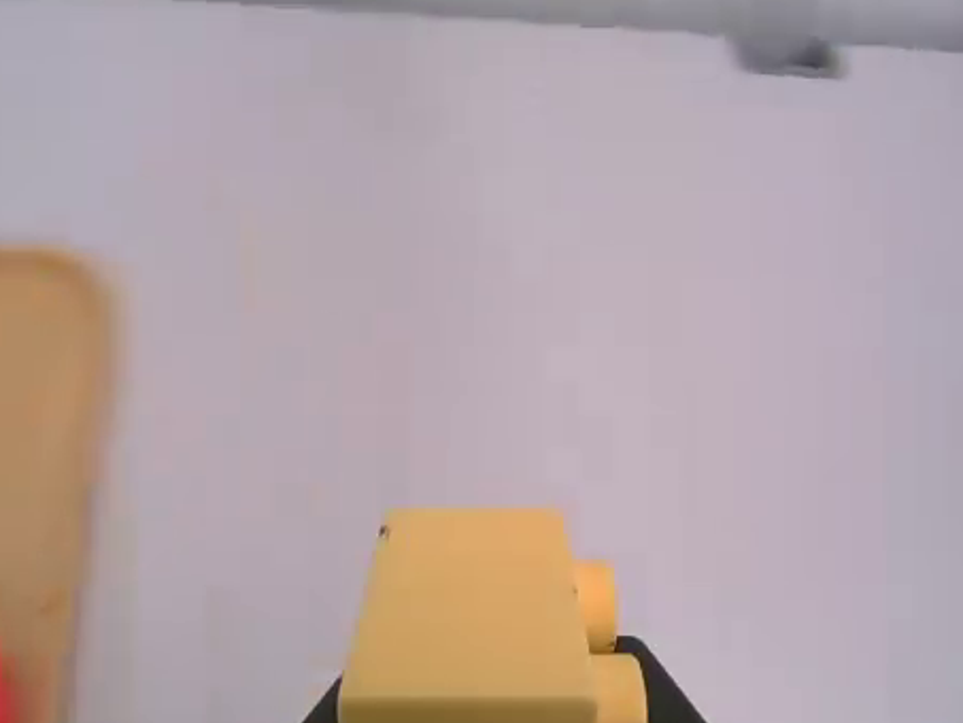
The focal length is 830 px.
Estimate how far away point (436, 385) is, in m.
0.339
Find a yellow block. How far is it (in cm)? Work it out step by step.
Pixel: (466, 719)
Opposite edges: (341, 700), (594, 700)
Size in the image = 594 - 341 = 253 px
Real size ≈ 1.9 cm
Distance from the camera = focal length · real size / size in the image = 830 · 1.9 / 253 = 6.2 cm
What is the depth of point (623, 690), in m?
0.076
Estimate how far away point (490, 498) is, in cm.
31.9
